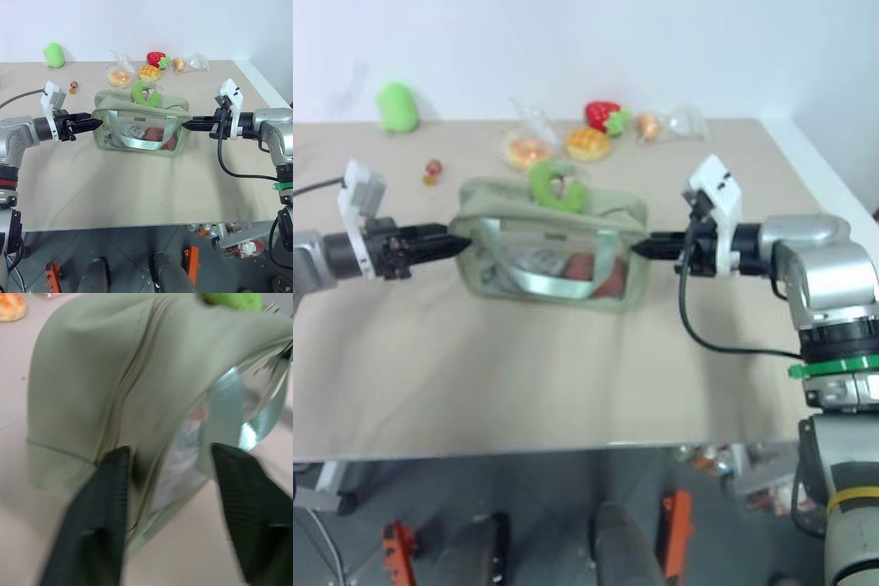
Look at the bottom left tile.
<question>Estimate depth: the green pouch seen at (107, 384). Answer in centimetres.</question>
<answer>10.9 cm.</answer>
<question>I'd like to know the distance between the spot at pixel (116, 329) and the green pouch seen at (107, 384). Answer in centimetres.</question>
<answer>2.4 cm.</answer>
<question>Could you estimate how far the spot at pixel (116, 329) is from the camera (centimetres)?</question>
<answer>10.1 cm.</answer>
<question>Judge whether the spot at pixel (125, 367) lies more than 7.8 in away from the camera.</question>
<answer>No.</answer>
